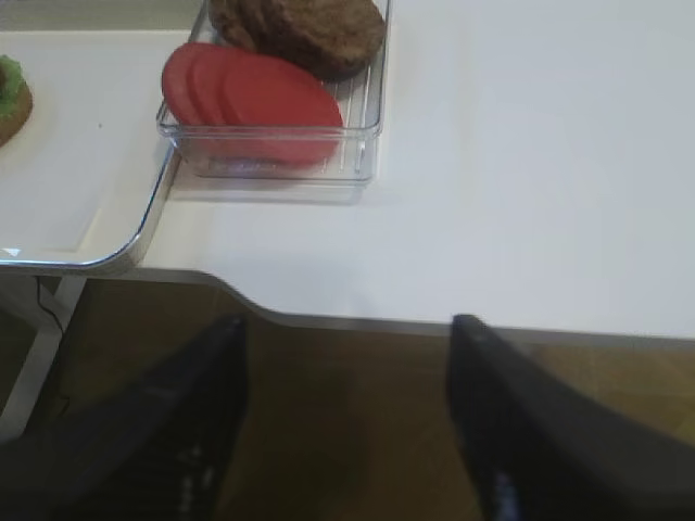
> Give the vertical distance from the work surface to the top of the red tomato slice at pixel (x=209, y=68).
0.054 m
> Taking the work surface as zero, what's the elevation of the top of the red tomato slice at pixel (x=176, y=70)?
0.056 m
